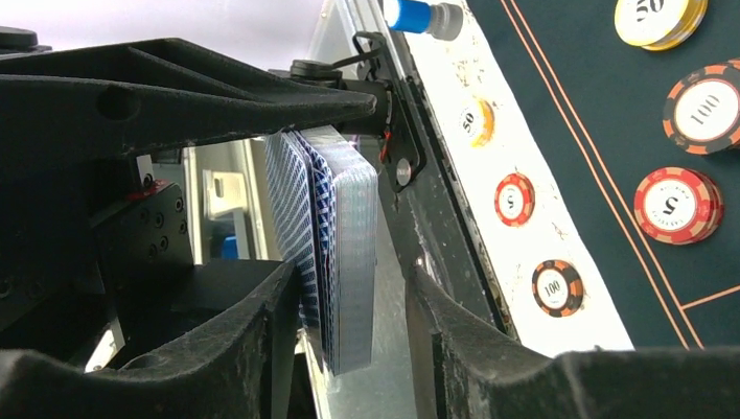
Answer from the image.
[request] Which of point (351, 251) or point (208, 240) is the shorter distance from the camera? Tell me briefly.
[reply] Point (351, 251) is the nearer one.
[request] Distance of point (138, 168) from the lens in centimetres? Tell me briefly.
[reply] Its depth is about 16.6 centimeters.
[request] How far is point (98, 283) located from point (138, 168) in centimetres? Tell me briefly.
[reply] Straight line: 4.4 centimeters.
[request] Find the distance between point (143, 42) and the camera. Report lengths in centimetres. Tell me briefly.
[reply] About 14.8 centimeters from the camera.
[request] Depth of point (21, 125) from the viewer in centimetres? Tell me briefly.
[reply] 9.3 centimeters, roughly.
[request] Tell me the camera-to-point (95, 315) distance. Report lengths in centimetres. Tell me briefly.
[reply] Approximately 14.9 centimeters.
